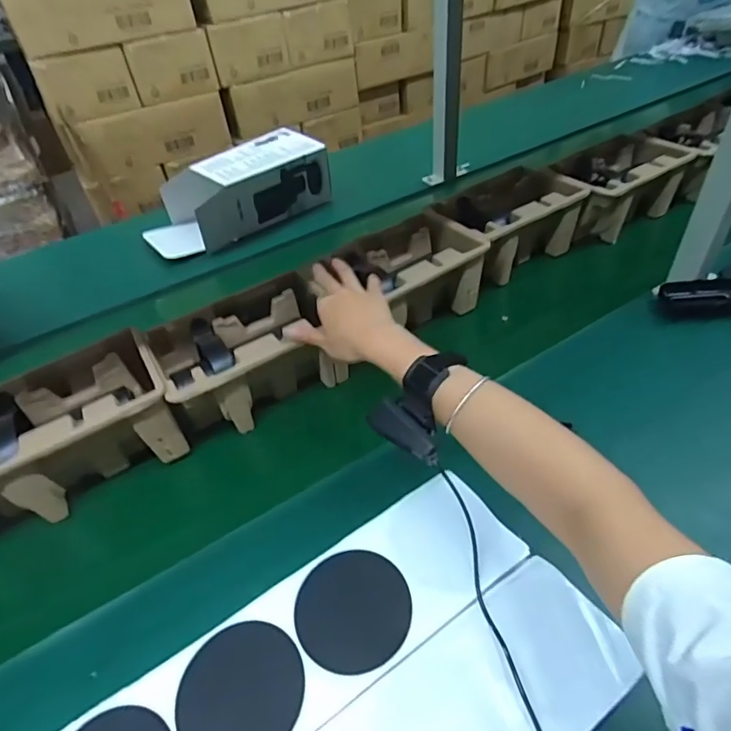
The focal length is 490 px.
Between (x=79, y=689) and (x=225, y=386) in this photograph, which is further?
(x=225, y=386)

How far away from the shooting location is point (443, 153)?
39.84 inches

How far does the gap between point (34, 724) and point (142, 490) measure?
0.227m

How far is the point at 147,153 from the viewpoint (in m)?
1.598

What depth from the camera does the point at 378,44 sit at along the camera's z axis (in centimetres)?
206.0

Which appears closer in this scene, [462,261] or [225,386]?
[225,386]

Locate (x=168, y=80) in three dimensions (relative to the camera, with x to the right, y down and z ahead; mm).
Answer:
(-622, -903, 1536)

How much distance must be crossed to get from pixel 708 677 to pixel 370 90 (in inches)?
95.52

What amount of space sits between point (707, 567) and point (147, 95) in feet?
5.946

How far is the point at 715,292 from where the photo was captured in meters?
0.682

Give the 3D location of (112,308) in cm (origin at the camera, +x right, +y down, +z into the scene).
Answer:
(-46.9, -10.6, 90.1)

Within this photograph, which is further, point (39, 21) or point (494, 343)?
point (39, 21)

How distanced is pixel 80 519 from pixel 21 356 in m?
0.438

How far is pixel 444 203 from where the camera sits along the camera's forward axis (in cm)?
76.1

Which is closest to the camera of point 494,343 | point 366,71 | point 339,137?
point 494,343

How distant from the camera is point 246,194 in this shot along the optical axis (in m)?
0.909

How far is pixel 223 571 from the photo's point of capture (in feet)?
1.609

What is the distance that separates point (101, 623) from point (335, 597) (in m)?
0.210

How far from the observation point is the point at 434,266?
2.043ft

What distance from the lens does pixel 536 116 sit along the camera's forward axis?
1230 mm

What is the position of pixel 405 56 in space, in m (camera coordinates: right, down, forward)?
(0.176, -1.350, 2.123)

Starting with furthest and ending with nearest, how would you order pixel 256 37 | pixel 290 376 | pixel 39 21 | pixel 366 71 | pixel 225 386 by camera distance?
pixel 366 71 → pixel 256 37 → pixel 39 21 → pixel 290 376 → pixel 225 386

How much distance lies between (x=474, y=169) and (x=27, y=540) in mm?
1025
